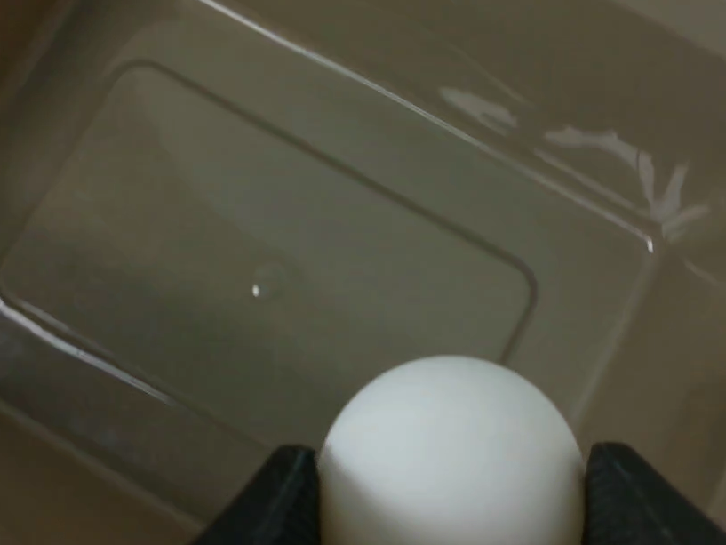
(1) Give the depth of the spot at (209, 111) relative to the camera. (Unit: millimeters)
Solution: 303
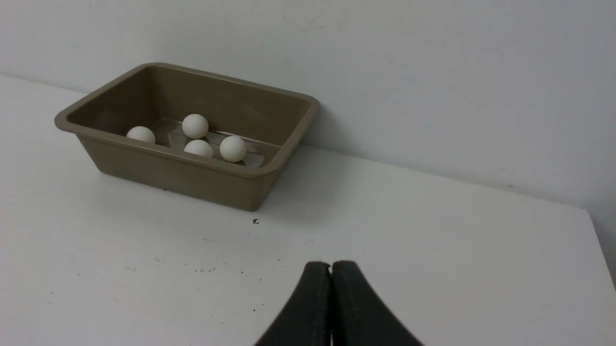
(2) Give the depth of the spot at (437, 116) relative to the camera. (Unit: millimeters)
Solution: 641
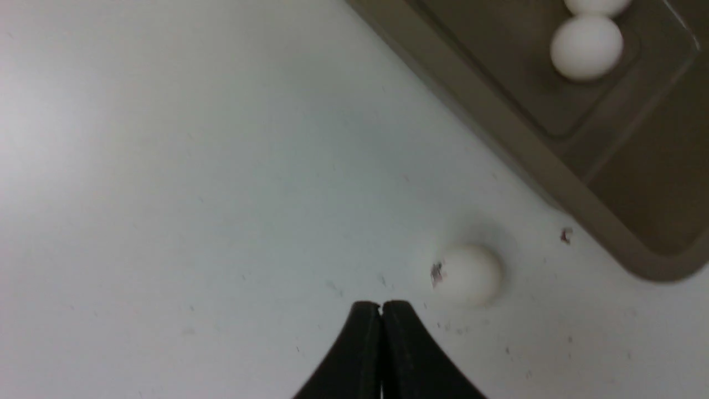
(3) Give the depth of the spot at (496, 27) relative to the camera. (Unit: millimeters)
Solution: 307
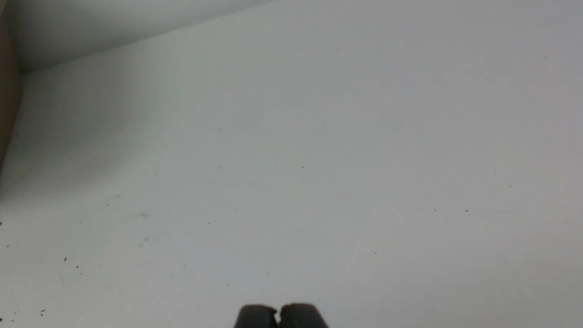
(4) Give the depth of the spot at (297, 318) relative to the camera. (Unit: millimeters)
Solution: 107
